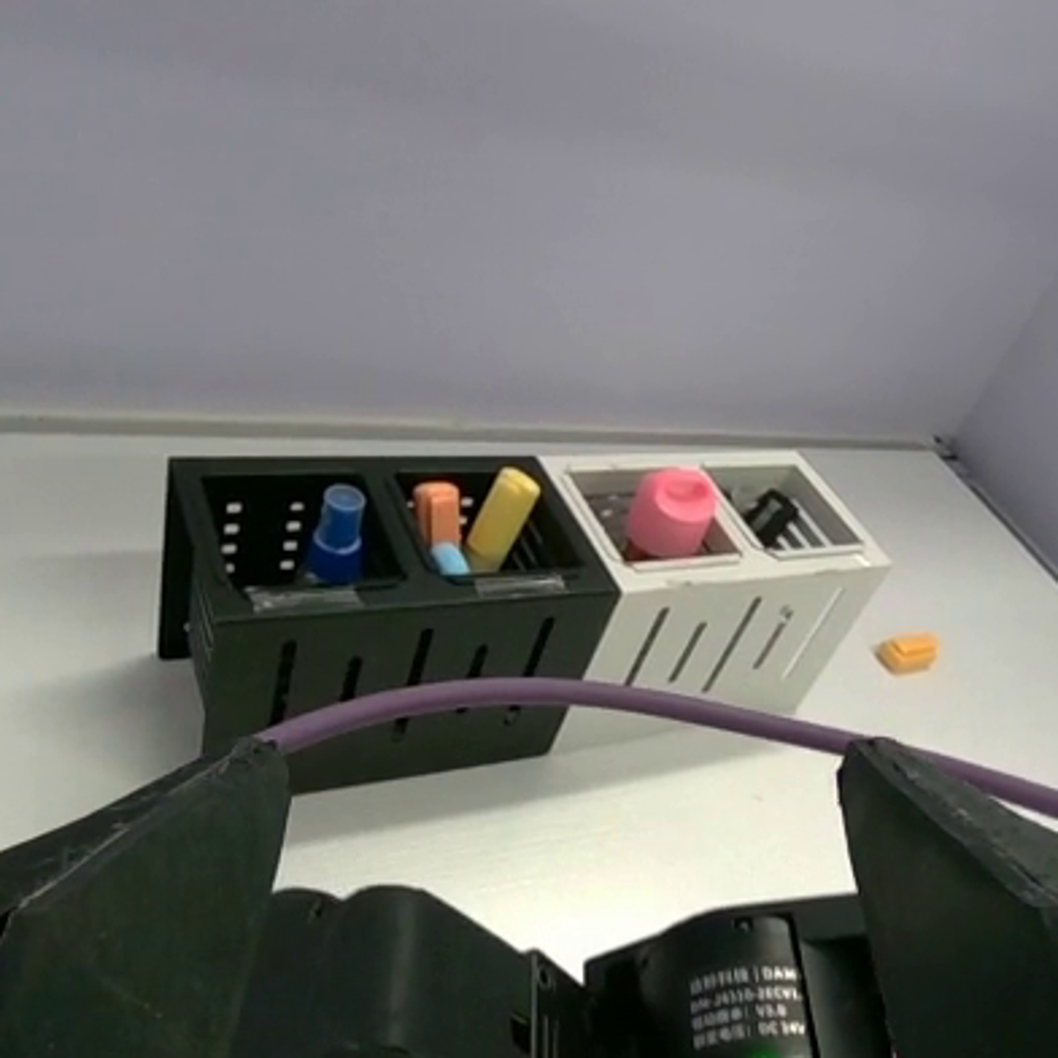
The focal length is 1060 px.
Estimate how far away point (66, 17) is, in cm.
53.5
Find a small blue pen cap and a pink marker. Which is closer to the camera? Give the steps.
Small blue pen cap: at (333, 557), depth ~ 45.9 cm
Pink marker: at (676, 503), depth ~ 53.5 cm
Depths: 45.9 < 53.5
Closer to the camera: small blue pen cap
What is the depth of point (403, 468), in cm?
51.4
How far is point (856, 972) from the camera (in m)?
0.228
